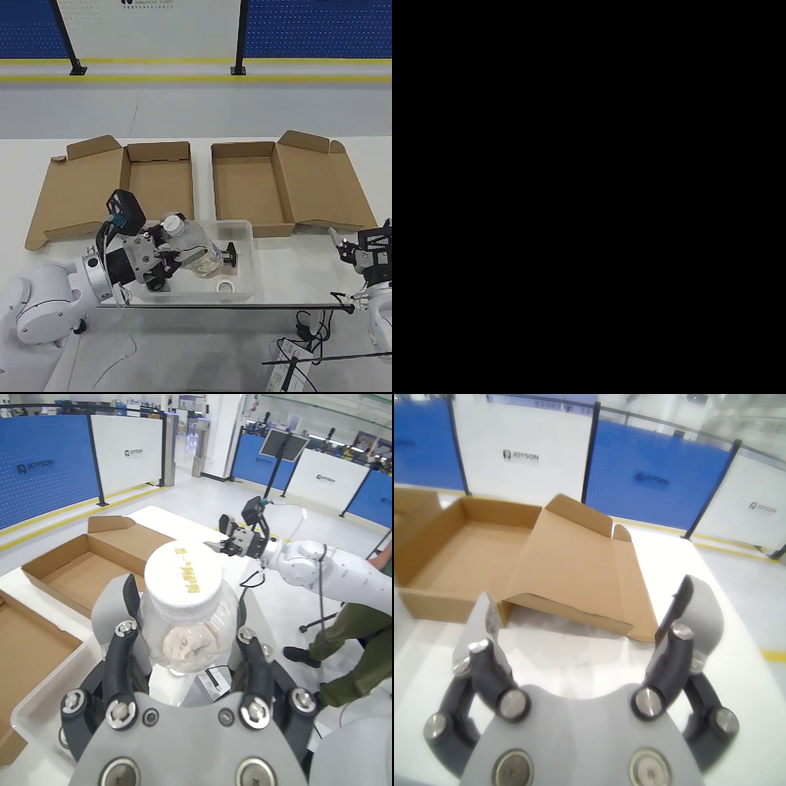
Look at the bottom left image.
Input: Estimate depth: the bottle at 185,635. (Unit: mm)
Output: Estimated at 99 mm.
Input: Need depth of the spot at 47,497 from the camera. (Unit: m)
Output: Maybe 1.976 m.
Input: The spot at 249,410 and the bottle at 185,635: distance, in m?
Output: Around 5.933 m.
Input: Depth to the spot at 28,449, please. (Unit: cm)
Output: It's 156.7 cm away.
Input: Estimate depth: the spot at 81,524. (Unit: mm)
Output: The depth is 2194 mm.
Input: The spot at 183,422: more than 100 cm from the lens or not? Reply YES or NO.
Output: YES
